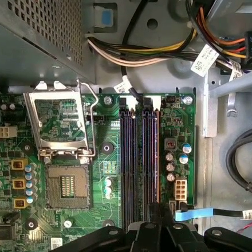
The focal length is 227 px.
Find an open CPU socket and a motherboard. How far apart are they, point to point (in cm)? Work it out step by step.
Open CPU socket: pixel (65, 188), depth ~ 21.3 cm
Motherboard: pixel (74, 171), depth ~ 21.0 cm
Offset across the image ~ 1.9 cm
Depth offset = 21.3 - 21.0 = 0.3 cm
Distance = sqrt(offset across the image**2 + depth offset**2) = sqrt(1.9**2 + 0.3**2) = 1.9 cm
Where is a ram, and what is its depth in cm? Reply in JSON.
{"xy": [157, 160], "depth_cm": 19.3}
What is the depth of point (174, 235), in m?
0.107
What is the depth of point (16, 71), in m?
0.151
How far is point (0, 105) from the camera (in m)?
0.207
